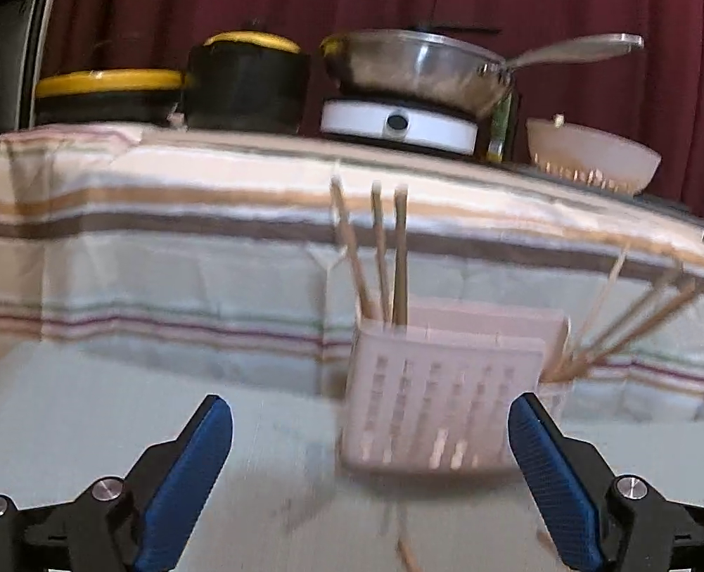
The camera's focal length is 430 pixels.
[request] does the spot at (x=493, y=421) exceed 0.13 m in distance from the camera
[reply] yes
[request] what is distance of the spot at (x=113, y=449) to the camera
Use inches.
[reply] 12.3 in
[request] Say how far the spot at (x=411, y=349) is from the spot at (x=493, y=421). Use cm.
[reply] 9.7 cm
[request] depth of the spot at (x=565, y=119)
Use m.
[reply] 0.909 m
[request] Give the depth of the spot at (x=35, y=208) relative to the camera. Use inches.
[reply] 20.8 in
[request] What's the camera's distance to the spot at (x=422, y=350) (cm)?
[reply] 28.9 cm
